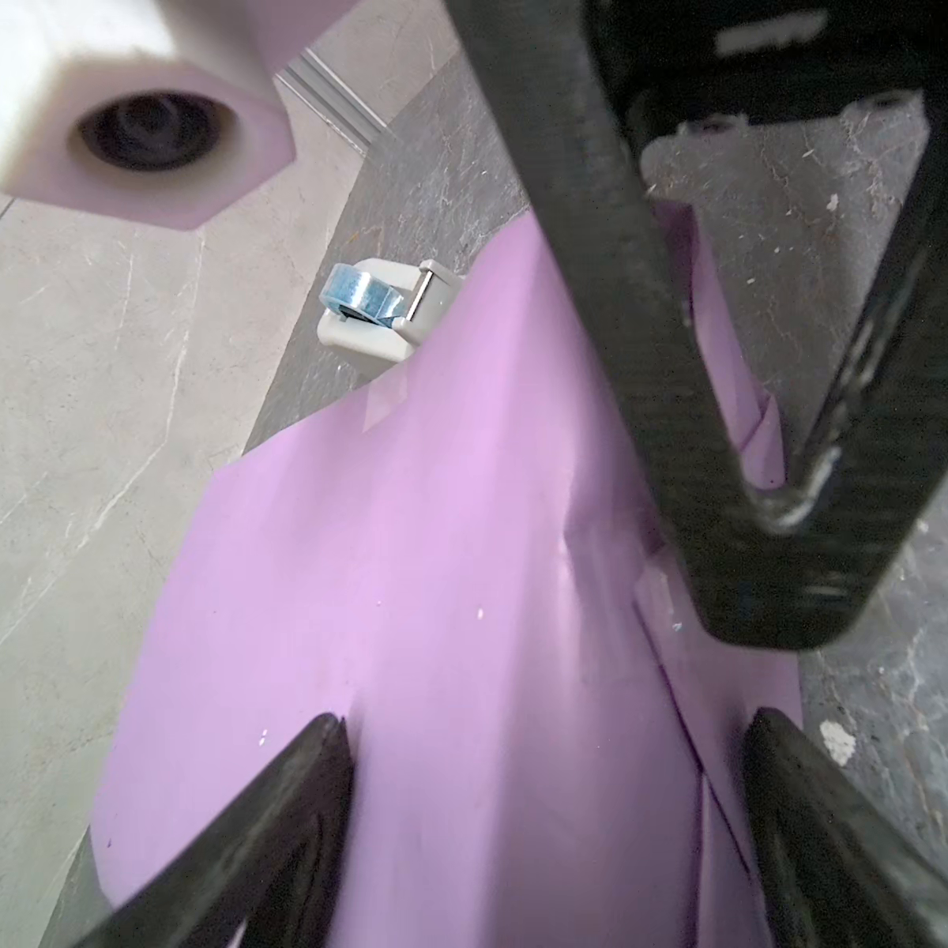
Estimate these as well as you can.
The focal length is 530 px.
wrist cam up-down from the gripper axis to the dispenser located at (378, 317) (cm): up by 2.0
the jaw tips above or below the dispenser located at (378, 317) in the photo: below
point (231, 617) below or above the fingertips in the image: above
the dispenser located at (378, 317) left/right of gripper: left
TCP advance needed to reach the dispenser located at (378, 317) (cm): 22.2
